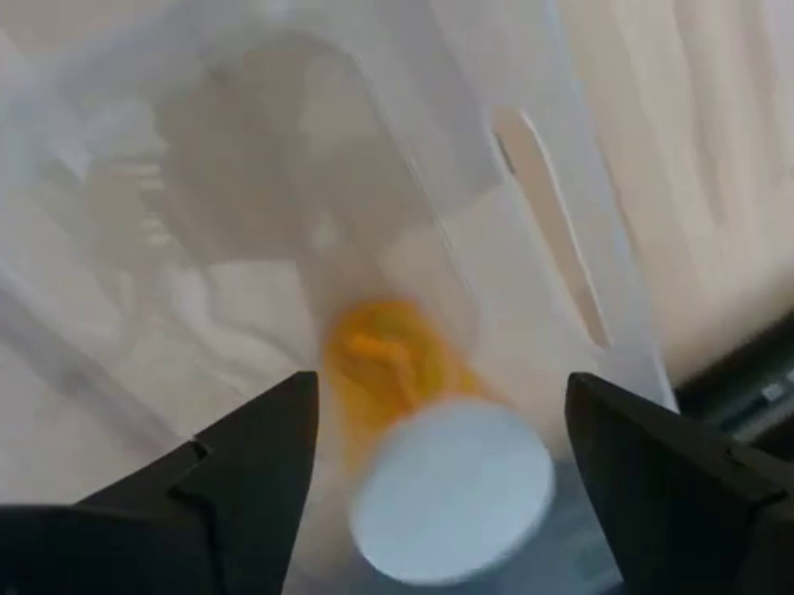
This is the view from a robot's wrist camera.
Before the grasp: does the white cap fit within a 10 centimetres grip aperture? (yes/no)
yes
Give me the range from the camera to the white cap.
11.2 centimetres
